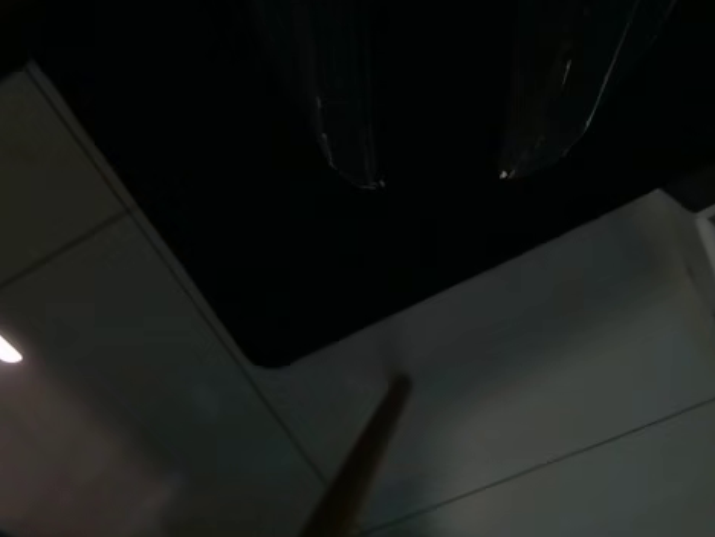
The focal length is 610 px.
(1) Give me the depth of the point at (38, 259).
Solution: Around 779 mm.
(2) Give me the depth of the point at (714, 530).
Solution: Around 814 mm.
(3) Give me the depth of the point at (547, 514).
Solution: Around 826 mm.
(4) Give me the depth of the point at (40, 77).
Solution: Around 649 mm.
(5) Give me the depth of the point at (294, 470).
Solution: Around 854 mm.
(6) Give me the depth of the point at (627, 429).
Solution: Around 768 mm.
